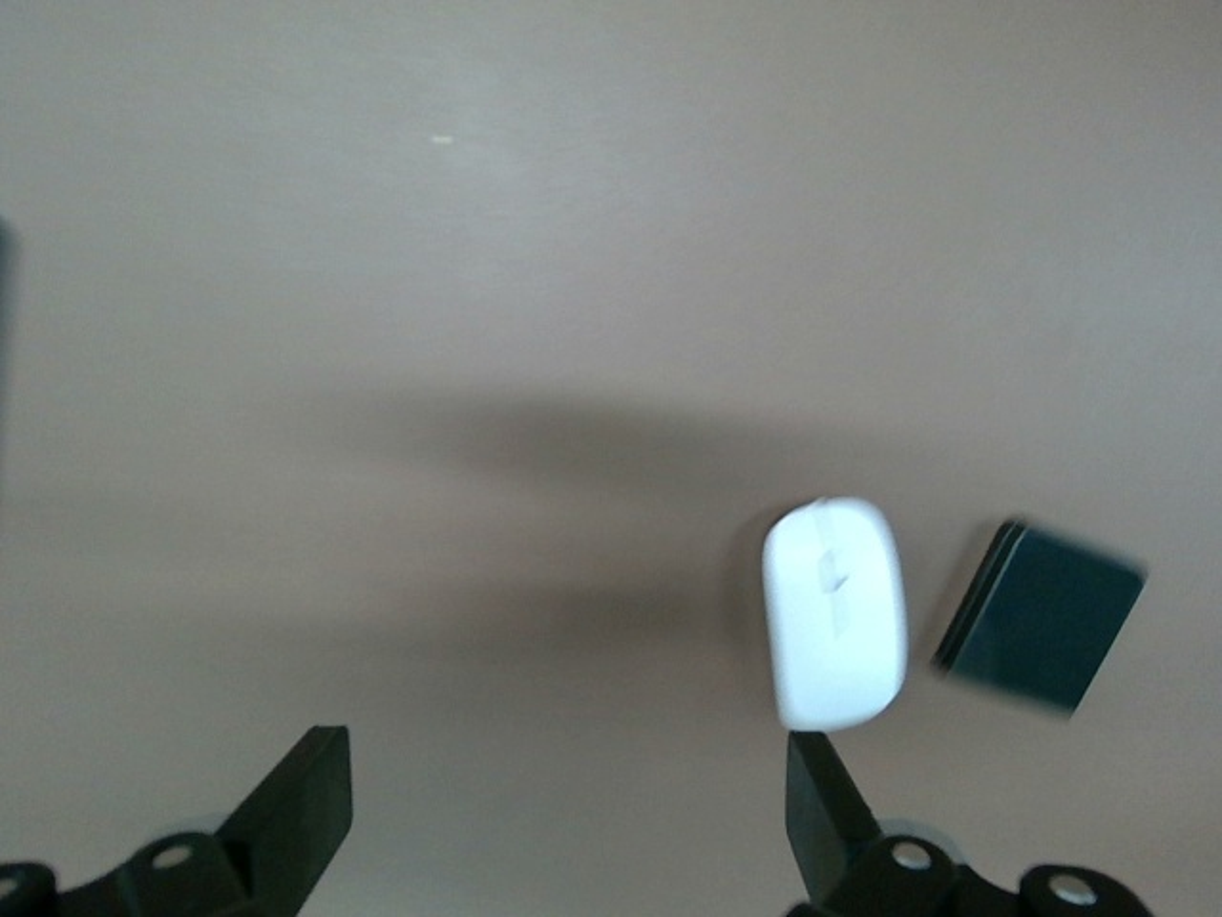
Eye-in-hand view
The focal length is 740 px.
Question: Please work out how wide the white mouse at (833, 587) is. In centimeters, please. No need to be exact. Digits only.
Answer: 6

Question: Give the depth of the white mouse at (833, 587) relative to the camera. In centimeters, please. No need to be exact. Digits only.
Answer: 33

